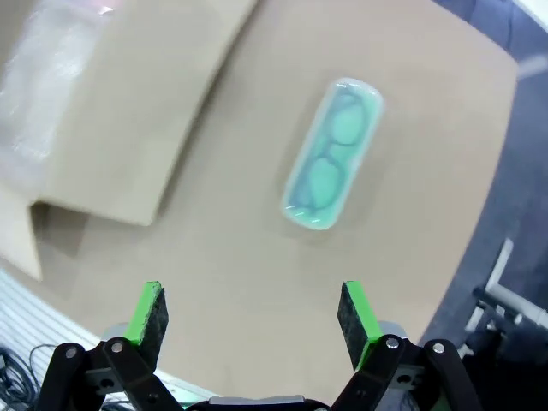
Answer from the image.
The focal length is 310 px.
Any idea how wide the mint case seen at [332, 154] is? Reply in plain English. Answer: The breadth of the mint case seen at [332, 154] is about 2.6 in.
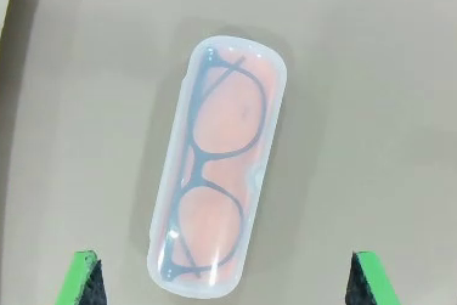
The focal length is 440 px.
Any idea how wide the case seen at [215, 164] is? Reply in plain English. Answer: The breadth of the case seen at [215, 164] is about 2.5 in.
